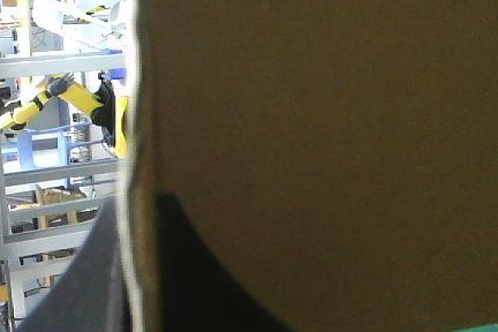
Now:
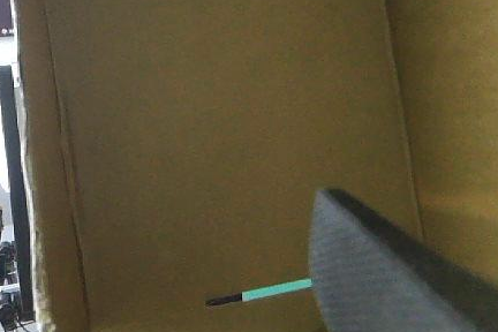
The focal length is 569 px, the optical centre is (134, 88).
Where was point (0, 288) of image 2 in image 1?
out of view
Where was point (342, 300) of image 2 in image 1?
on the gripper
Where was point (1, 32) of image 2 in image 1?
out of view
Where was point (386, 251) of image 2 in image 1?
on the gripper
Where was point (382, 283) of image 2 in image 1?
on the gripper
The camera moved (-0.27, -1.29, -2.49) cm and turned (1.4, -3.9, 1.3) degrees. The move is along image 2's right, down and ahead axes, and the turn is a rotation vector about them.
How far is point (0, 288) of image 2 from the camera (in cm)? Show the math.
Same point in image 1: out of view, so can't triangulate
Depth ≈ 194.9 cm
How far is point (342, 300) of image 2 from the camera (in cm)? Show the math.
Same point in image 1: it moves with the camera, so can't triangulate
Depth ≈ 10.3 cm
